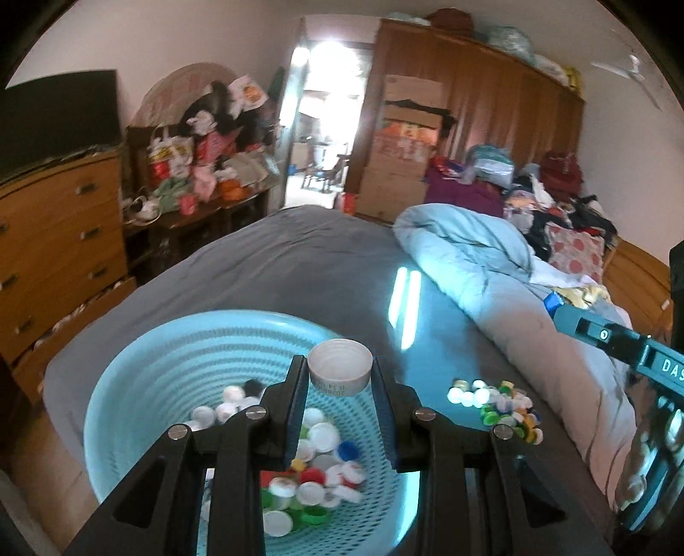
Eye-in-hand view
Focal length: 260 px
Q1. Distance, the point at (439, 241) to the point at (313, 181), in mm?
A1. Approximately 4183 mm.

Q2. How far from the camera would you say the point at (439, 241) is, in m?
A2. The point at (439, 241) sits about 0.932 m away.

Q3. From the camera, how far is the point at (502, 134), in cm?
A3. I'd say 148.8 cm.

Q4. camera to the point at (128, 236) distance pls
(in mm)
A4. Its depth is about 914 mm.

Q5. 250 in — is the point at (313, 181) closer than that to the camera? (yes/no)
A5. Yes.

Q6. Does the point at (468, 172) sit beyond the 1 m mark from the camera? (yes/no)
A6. Yes.

